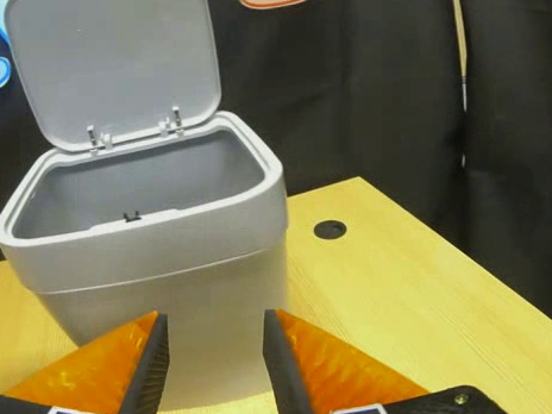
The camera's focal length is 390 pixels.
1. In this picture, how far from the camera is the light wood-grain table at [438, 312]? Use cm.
42.3 centimeters.
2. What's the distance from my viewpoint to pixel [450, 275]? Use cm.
47.4 centimeters.
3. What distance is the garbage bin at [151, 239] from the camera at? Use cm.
21.4 centimeters.
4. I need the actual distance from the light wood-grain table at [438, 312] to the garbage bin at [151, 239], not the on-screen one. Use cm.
36.9 centimeters.
